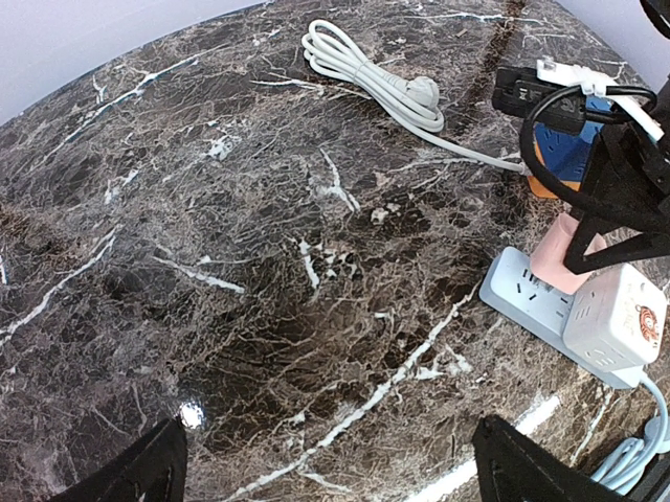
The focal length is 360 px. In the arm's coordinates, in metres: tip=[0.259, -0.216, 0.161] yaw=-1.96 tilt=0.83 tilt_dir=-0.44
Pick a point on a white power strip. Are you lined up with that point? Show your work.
White power strip: pixel (536, 305)
Spot straight below the gripper: (323, 418)
Offset right in the image ≈ 0.158 m
Offset up in the image ≈ 0.067 m
Image right, in the arm's axes = (cos(yaw), sin(yaw)) = (cos(-1.96), sin(-1.96)) = (-0.379, -0.925)
Image up, in the arm's axes = (-sin(yaw), cos(yaw)) = (0.925, -0.379)
Move = offset right × image right + offset up × image up = 0.158 × (-0.379, -0.925) + 0.067 × (0.925, -0.379) = (0.002, -0.172) m
Goal = tip + move = (0.259, -0.216) + (0.002, -0.172) = (0.261, -0.388) m
Length of the move = √(0.002² + (-0.172)²) = 0.172 m
Lined up (within 0.02 m)? 0.172 ≥ 0.02, so no
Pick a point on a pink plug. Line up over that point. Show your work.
Pink plug: pixel (548, 267)
Spot straight below the gripper: (323, 418)
Offset right in the image ≈ 0.153 m
Offset up in the image ≈ 0.085 m
Image right, in the arm's axes = (cos(yaw), sin(yaw)) = (cos(-1.96), sin(-1.96)) = (-0.379, -0.925)
Image up, in the arm's axes = (-sin(yaw), cos(yaw)) = (0.925, -0.379)
Move = offset right × image right + offset up × image up = 0.153 × (-0.379, -0.925) + 0.085 × (0.925, -0.379) = (0.021, -0.174) m
Goal = tip + move = (0.259, -0.216) + (0.021, -0.174) = (0.280, -0.390) m
Length of the move = √(0.021² + (-0.174)²) = 0.175 m
Already lined up (within 0.02 m)? 0.175 ≥ 0.02, so no
